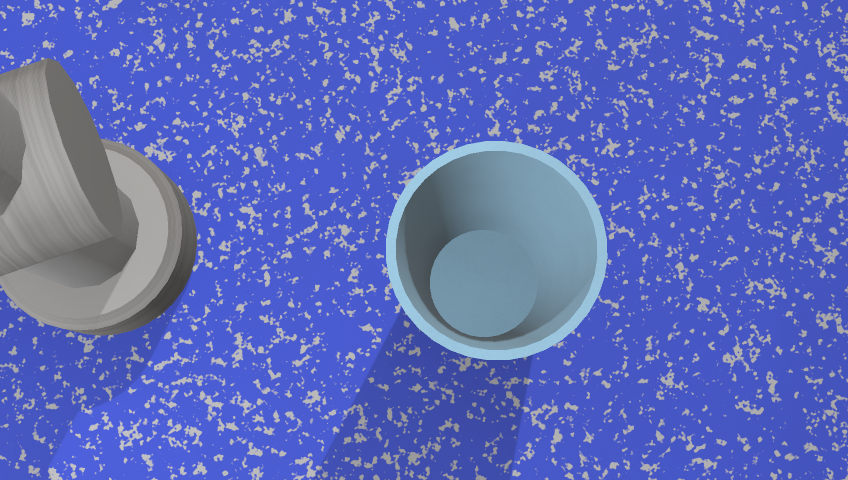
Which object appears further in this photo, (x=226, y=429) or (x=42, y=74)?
(x=226, y=429)

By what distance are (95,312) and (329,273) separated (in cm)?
8.7

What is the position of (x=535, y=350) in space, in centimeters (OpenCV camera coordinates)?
(3.3, 3.2, 35.1)

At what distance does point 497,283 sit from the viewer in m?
0.45

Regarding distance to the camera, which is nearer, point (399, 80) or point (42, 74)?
point (42, 74)

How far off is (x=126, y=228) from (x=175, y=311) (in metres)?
0.06

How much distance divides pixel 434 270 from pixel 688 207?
9.9cm

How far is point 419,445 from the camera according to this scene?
17.34 inches

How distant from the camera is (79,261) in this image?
376 mm

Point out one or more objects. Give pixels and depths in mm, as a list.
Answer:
- cup (496, 250): 447 mm

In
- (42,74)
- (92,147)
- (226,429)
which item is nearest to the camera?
(42,74)

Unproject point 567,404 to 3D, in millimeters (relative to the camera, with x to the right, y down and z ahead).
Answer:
(53, 61, 442)

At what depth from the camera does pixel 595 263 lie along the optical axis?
35.6 centimetres

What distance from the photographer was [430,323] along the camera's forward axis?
35.9 centimetres

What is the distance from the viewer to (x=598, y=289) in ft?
1.16

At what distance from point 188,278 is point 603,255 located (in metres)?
0.17

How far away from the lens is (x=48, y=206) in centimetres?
30.9

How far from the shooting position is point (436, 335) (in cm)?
35.2
